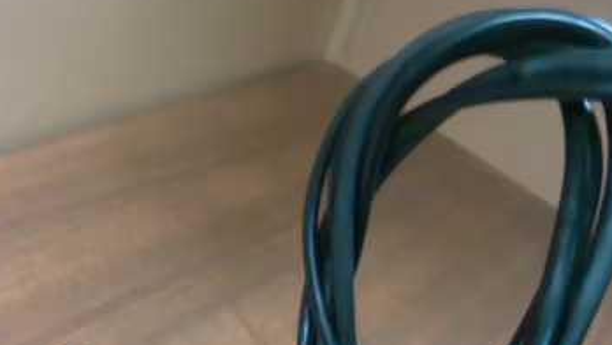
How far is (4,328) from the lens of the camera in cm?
44.1

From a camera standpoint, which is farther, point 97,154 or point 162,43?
point 162,43

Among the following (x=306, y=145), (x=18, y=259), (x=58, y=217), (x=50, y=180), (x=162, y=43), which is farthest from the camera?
(x=306, y=145)

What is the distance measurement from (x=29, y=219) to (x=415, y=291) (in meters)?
0.390

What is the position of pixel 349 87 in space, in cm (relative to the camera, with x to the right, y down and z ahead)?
(6.7, -13.5, 91.1)

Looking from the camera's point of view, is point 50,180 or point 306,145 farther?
point 306,145

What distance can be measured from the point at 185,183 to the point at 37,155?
159 mm

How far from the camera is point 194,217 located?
594 millimetres

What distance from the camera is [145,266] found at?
0.525 metres

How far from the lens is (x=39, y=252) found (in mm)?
505

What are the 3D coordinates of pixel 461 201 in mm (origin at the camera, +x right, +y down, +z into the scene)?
(200, 38, 742)

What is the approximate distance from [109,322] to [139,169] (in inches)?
8.07

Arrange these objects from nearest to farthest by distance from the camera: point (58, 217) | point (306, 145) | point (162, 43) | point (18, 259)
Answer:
point (18, 259) < point (58, 217) < point (162, 43) < point (306, 145)

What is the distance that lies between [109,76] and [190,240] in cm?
22.9

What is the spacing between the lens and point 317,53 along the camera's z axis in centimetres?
93.4

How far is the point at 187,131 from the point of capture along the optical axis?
708 mm

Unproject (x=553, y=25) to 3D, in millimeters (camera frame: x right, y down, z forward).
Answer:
(35, -21, 83)

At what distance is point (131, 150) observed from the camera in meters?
0.649

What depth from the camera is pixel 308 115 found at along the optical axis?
31.99 inches

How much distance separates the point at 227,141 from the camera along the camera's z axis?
2.338 feet

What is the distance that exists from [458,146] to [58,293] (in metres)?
0.590

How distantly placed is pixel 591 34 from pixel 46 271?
0.502 meters
